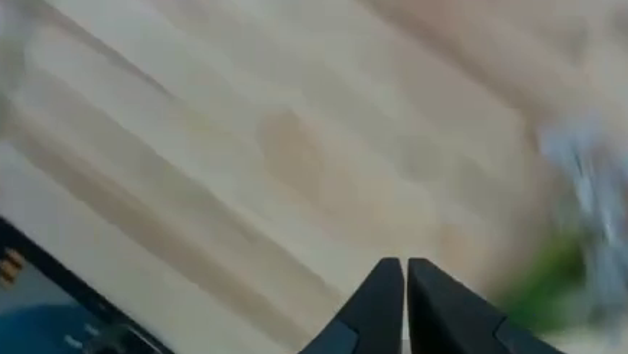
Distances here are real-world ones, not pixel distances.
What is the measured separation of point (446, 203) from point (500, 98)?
0.077 m

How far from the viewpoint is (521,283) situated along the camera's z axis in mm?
302

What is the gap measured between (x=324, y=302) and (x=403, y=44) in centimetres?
19.5

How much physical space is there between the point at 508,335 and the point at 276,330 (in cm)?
32.5

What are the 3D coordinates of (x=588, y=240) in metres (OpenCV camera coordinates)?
(0.179, 0.041, 0.283)

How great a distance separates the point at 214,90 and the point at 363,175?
0.416 feet

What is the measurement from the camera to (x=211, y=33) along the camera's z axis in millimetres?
352

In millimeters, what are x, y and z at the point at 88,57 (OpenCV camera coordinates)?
(-173, -92, 389)

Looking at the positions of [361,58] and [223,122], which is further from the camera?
[223,122]

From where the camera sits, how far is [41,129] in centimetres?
41.4

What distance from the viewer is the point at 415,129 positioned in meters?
0.314

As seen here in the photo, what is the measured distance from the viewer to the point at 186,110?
36.7cm

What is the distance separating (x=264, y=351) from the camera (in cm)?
37.6

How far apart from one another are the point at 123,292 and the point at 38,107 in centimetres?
16.7

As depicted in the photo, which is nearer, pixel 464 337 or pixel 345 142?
pixel 464 337

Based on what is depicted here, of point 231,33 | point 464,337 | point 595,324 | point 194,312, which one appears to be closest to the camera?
point 464,337

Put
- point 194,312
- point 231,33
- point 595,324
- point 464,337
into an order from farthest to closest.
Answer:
point 194,312
point 231,33
point 595,324
point 464,337

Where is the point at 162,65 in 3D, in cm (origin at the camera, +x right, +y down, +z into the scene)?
(-11.1, -8.2, 36.9)

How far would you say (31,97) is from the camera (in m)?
0.413

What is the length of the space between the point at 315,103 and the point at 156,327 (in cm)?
23.5

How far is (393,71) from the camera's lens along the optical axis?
31.3 cm

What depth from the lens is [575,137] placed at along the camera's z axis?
0.281 meters
